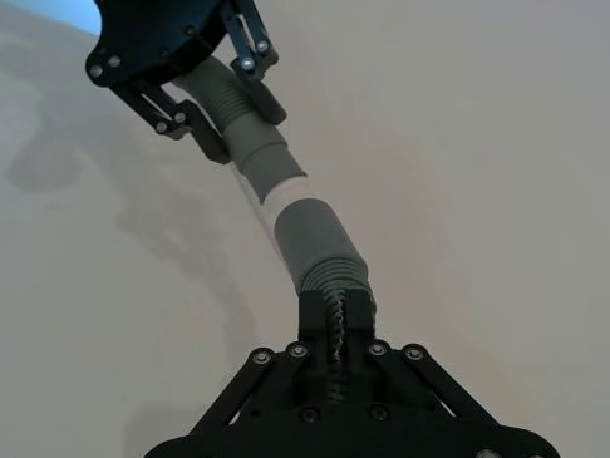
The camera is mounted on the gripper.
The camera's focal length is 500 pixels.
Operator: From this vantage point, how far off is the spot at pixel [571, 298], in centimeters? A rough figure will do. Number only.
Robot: 35
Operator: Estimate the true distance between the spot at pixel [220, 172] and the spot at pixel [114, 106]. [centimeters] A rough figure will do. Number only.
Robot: 13
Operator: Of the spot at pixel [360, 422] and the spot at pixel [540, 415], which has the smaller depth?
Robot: spot at pixel [360, 422]
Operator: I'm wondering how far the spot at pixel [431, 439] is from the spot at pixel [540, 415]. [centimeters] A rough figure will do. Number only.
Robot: 29
